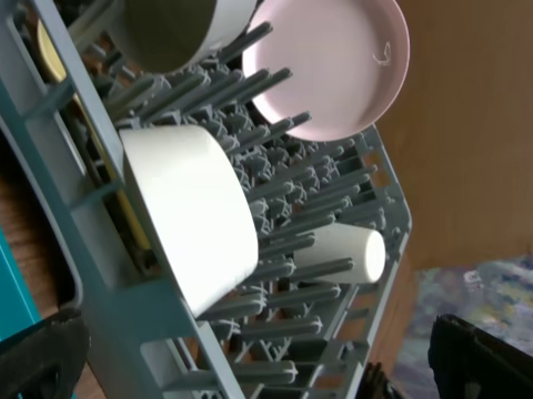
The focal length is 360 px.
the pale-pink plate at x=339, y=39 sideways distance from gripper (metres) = right: 0.091
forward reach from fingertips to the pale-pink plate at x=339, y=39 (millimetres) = 384
